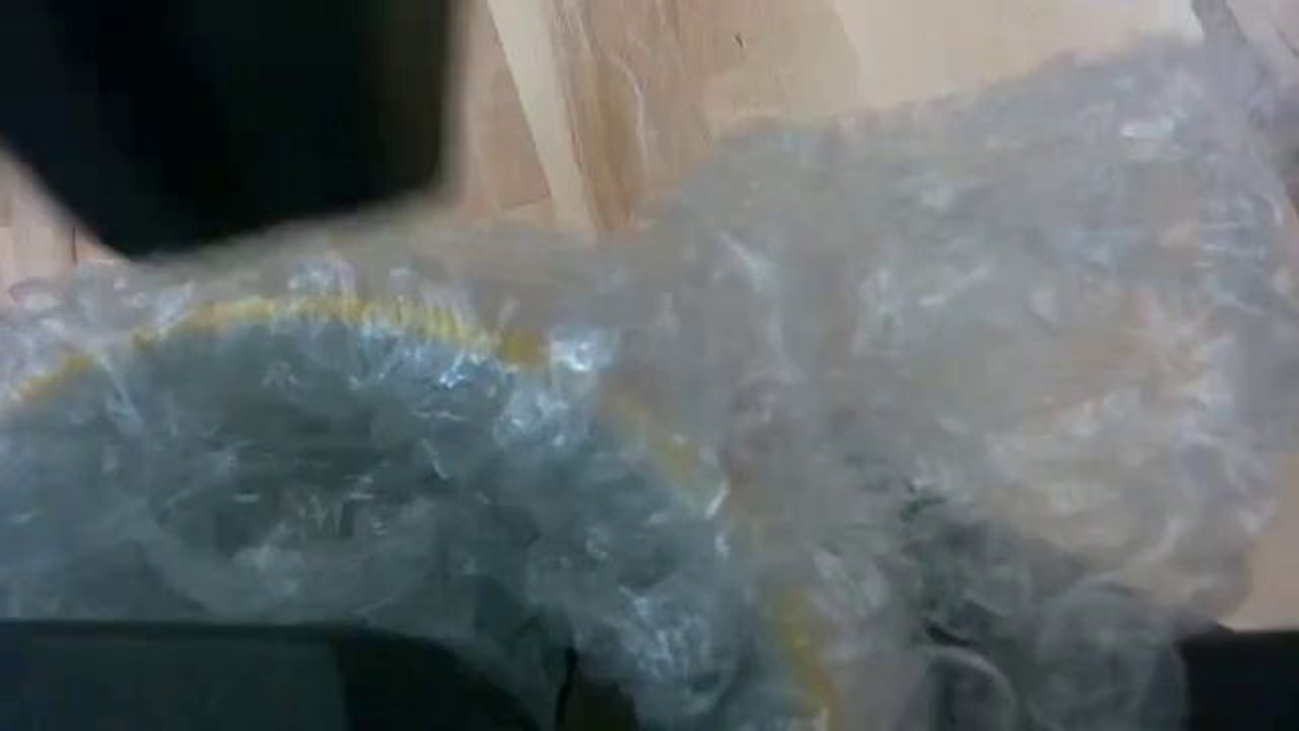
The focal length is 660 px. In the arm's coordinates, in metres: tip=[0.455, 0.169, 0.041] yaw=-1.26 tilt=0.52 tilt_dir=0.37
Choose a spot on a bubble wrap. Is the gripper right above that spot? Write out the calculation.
Bubble wrap: pixel (963, 252)
Spot straight below the gripper: (702, 479)
Offset right in the image ≈ 0.068 m
Offset up in the image ≈ 0.057 m
Image right, in the arm's axes = (cos(yaw), sin(yaw)) = (cos(-1.26), sin(-1.26)) = (0.306, -0.952)
Image up, in the arm's axes = (-sin(yaw), cos(yaw)) = (0.952, 0.306)
Move = offset right × image right + offset up × image up = 0.068 × (0.306, -0.952) + 0.057 × (0.952, 0.306) = (0.075, -0.047) m
New position = tip + move = (0.455, 0.169) + (0.075, -0.047) = (0.530, 0.122) m
Length of the move = √(0.075² + (-0.047)²) = 0.089 m
Lined up (within 0.02 m)? 0.089 ≥ 0.02, so no
